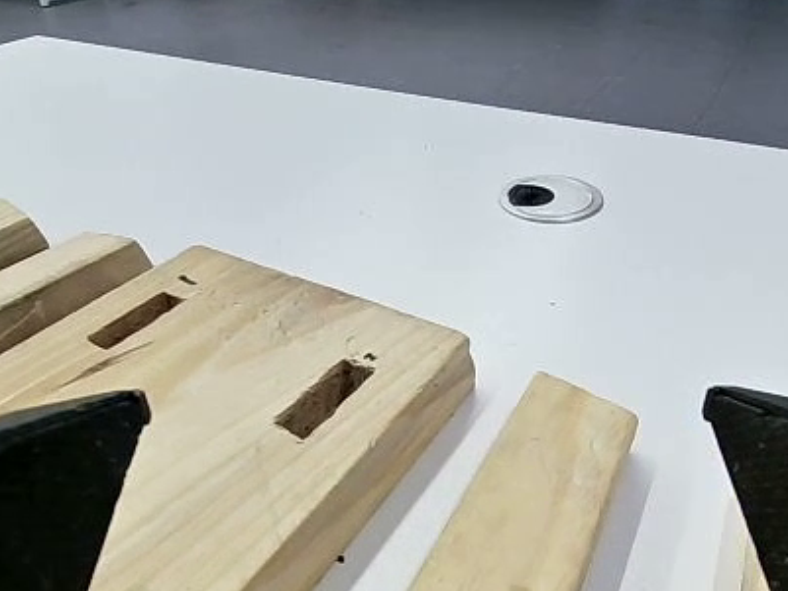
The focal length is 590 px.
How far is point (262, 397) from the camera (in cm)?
18.6
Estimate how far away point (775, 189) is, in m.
0.333
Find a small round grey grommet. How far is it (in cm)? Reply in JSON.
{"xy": [551, 197], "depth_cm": 34.1}
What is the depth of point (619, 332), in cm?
24.7
